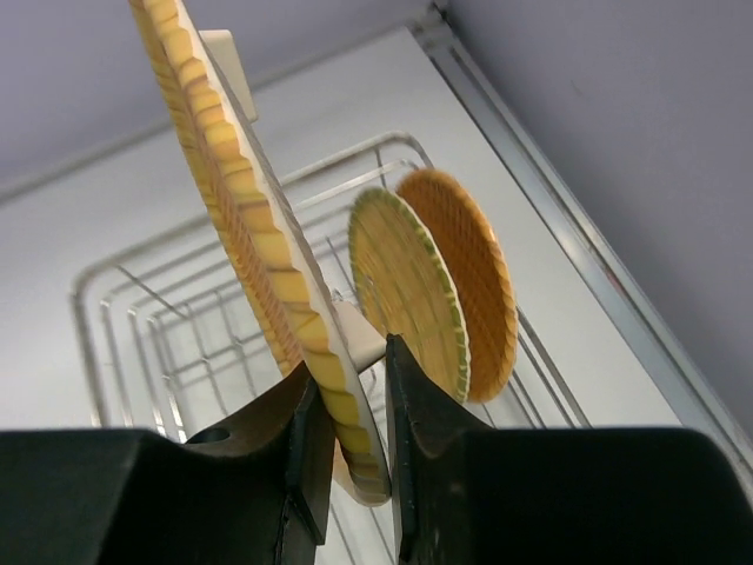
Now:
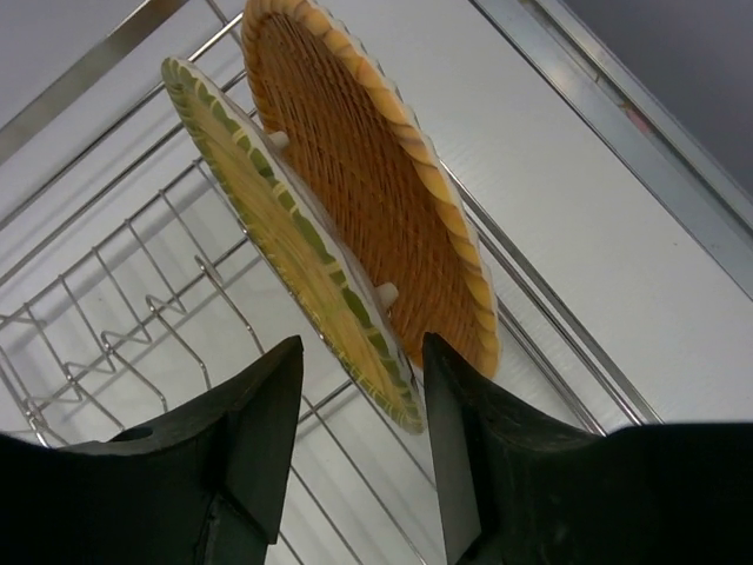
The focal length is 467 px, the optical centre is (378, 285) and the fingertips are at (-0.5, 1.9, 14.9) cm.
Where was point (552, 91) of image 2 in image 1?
[561, 251]
